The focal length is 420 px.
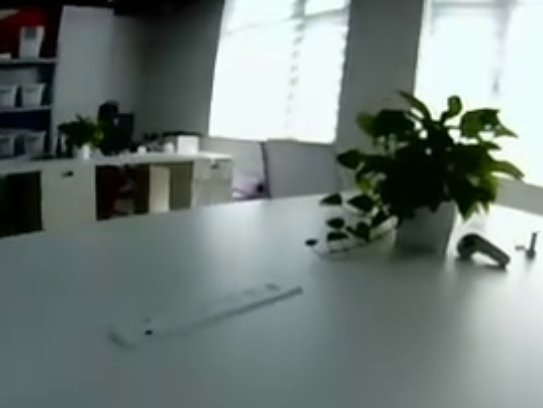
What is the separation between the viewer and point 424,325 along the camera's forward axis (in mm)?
526

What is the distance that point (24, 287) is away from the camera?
56.9cm

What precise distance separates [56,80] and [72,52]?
423 millimetres

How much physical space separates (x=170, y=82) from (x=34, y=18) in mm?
2073

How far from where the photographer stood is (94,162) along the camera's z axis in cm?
275.6

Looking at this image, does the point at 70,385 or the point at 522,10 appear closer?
the point at 70,385

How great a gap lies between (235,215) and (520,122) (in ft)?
6.604

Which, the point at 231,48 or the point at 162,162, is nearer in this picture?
the point at 162,162

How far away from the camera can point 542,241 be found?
117.4 cm

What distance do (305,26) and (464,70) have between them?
5.149 ft

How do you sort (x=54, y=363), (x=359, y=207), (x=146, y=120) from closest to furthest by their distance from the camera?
(x=54, y=363), (x=359, y=207), (x=146, y=120)

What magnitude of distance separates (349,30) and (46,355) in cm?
318.4

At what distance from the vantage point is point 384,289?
653 millimetres

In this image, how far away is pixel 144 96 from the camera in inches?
215.90

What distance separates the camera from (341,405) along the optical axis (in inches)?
13.76

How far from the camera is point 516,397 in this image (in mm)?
351

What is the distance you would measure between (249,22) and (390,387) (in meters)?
4.229

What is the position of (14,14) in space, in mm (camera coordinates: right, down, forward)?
(-3257, -2487, 4227)

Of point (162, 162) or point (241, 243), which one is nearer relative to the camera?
point (241, 243)

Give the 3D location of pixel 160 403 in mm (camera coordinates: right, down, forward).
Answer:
(-104, 171, 337)

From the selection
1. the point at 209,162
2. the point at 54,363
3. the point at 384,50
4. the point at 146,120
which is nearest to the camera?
the point at 54,363

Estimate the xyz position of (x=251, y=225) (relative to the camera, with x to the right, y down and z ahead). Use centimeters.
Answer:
(-4.8, 5.3, 103.5)

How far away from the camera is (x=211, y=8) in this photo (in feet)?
14.703
